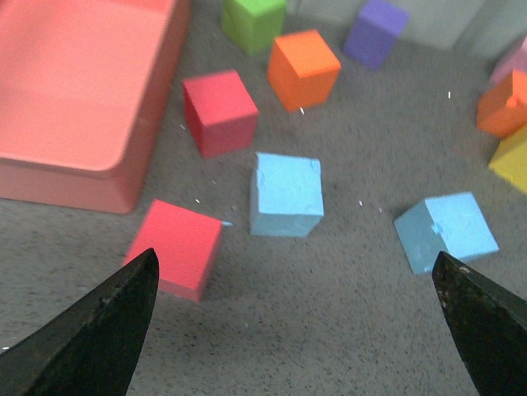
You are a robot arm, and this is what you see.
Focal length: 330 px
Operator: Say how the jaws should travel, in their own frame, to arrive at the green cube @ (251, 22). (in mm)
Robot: 25 millimeters to the left, then 57 millimeters up, then 400 millimeters forward
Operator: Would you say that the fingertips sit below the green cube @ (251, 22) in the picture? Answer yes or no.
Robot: Yes
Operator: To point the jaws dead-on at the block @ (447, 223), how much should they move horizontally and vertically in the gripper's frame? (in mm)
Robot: 165 millimeters to the right, then 105 millimeters down
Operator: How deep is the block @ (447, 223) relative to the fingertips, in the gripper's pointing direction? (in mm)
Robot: 180 millimeters
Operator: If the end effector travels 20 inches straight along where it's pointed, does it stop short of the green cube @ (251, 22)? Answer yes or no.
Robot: No
